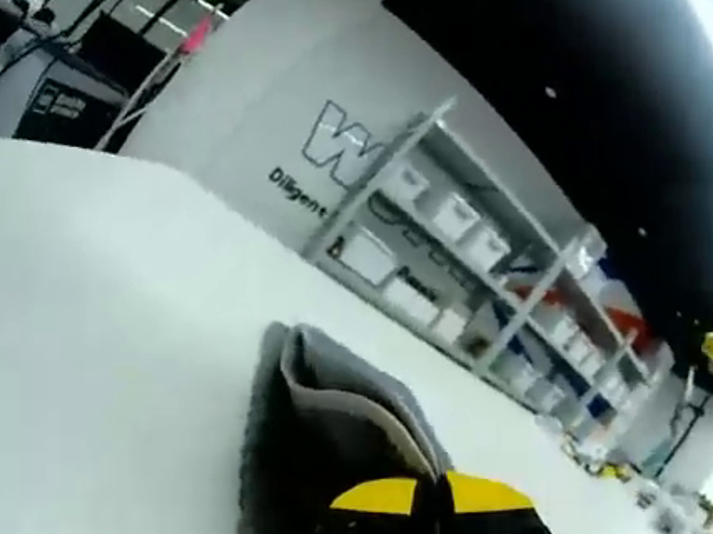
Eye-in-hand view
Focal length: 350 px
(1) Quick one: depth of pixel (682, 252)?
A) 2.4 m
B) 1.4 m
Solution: A
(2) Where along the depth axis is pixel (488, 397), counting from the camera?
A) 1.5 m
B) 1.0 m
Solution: B
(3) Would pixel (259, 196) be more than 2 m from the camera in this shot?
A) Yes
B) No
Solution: A
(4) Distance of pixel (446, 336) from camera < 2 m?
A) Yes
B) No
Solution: B
